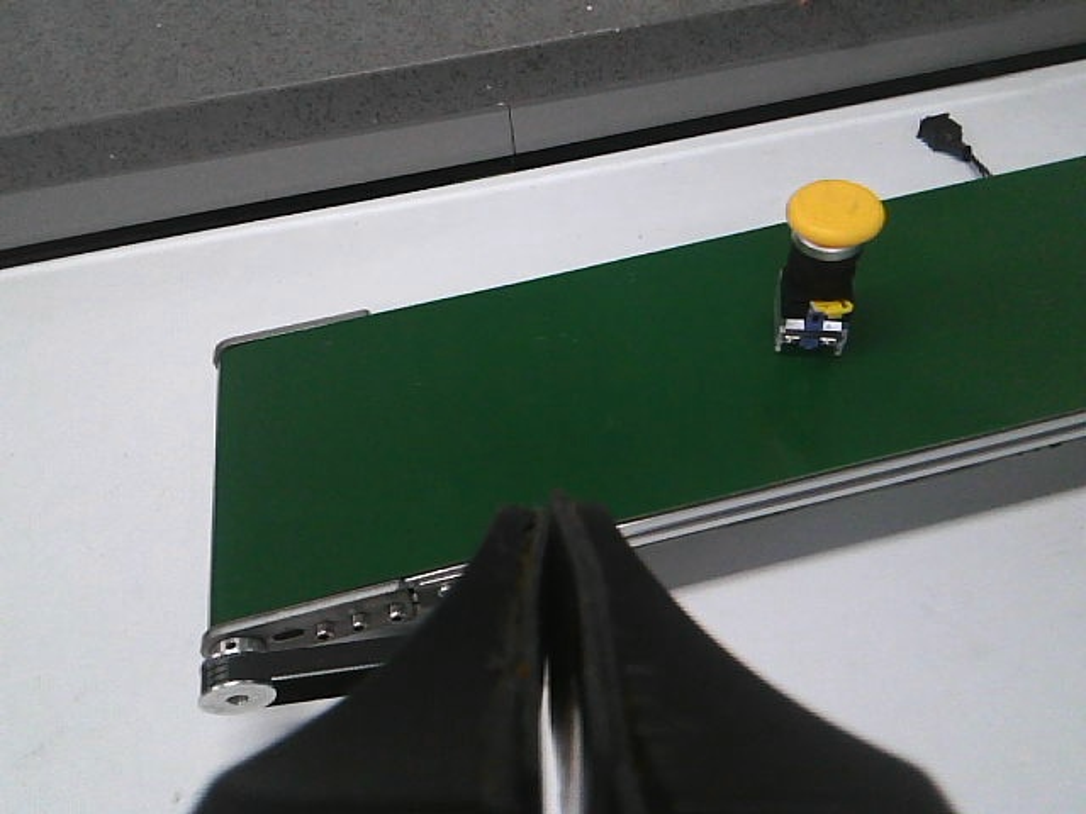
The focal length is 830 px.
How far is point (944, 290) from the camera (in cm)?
40.3
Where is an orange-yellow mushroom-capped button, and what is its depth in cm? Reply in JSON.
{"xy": [832, 212], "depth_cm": 33.6}
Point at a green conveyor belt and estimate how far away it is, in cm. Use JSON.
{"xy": [628, 385], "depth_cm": 38.2}
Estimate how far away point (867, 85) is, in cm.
61.4
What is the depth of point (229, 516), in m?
0.355
